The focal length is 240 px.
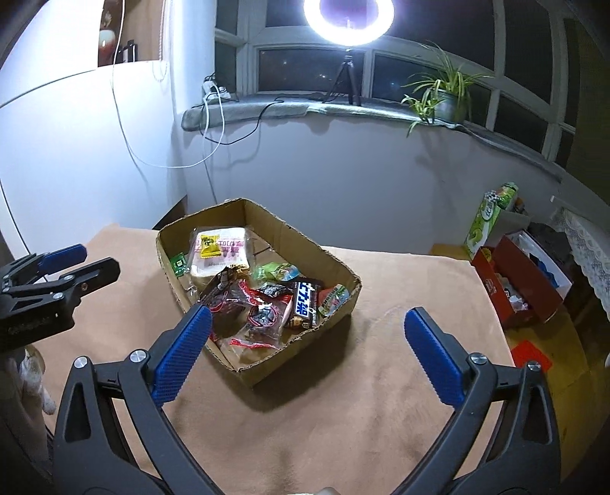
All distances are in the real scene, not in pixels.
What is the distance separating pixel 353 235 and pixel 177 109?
30.73 inches

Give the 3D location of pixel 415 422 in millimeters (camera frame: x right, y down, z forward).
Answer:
(111, 187, 168)

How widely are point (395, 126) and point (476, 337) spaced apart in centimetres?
58.7

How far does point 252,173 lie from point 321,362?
0.653 metres

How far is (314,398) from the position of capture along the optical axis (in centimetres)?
19.9

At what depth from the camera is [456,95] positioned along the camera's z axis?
0.475 meters

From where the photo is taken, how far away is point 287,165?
0.716 meters

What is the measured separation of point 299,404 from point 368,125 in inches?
26.54

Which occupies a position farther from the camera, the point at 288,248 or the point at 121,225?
the point at 121,225

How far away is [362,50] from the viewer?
100.3cm

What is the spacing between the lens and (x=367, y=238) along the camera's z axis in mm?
840

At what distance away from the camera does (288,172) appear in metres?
0.730

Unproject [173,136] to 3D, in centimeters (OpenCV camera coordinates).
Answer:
(-46.1, -36.3, 66.1)

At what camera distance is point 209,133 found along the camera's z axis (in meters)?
0.666

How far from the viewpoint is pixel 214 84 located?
722 millimetres

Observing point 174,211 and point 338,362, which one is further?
point 174,211

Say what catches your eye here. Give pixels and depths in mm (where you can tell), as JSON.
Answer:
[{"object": "green carton", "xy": [489, 216], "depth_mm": 636}, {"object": "potted plant", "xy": [445, 95], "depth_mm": 488}, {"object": "red box", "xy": [515, 278]}, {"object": "shallow cardboard box", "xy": [297, 345], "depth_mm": 201}, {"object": "wrapped bread loaf", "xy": [219, 253], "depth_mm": 298}]

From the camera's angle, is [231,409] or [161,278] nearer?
[231,409]
